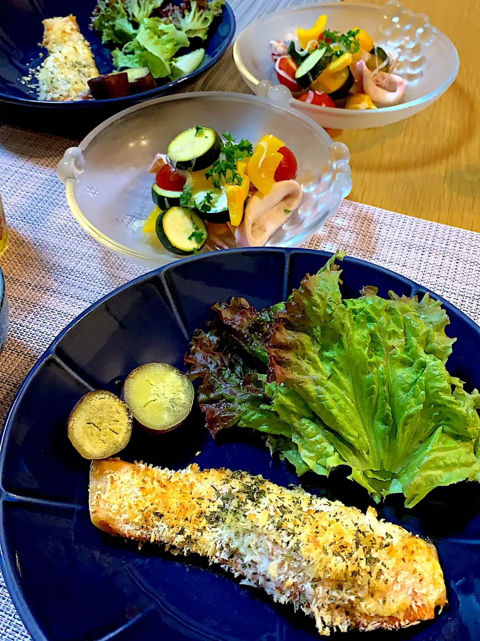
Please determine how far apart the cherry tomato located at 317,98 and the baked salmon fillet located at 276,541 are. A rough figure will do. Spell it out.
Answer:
twenty-nine centimetres
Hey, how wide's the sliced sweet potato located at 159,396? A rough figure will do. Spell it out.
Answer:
three centimetres
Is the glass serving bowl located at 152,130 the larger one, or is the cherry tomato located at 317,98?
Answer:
the glass serving bowl
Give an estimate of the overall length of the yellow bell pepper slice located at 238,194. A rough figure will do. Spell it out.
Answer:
four centimetres
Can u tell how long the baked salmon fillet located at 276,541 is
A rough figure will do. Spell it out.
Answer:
fifteen centimetres
